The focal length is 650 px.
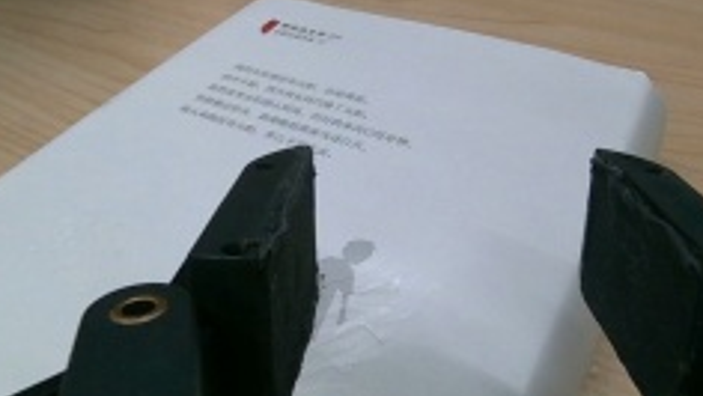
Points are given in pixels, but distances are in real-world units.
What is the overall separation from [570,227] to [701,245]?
80 mm

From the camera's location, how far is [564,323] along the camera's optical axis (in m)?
0.132

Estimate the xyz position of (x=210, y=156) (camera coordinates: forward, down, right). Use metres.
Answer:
(0.177, -0.011, -0.038)

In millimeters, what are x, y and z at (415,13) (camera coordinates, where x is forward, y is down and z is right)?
(310, -90, 31)

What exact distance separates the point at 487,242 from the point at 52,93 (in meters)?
0.213

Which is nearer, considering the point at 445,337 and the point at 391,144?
the point at 445,337

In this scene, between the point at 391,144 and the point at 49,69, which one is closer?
the point at 391,144

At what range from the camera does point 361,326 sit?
13.3 centimetres

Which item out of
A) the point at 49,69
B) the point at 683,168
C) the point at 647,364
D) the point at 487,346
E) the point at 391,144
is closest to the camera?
the point at 647,364

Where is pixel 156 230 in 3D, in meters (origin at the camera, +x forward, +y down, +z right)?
(0.157, 0.008, -0.046)

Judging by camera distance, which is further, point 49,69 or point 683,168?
point 49,69

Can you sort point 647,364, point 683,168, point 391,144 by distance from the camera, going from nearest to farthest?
point 647,364, point 391,144, point 683,168

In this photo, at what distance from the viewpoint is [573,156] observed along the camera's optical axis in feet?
0.544

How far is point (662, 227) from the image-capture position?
0.076m

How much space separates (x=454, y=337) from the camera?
12.9 centimetres

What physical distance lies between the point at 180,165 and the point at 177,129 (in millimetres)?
17

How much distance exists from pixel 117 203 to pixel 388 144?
71 millimetres

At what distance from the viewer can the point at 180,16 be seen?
32.4 centimetres

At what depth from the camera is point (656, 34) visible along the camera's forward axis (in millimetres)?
281

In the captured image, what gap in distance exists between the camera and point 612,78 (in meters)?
0.189

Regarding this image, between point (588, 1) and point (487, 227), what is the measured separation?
20.8 cm

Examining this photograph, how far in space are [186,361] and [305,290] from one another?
0.033 m

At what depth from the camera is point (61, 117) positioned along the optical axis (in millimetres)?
266
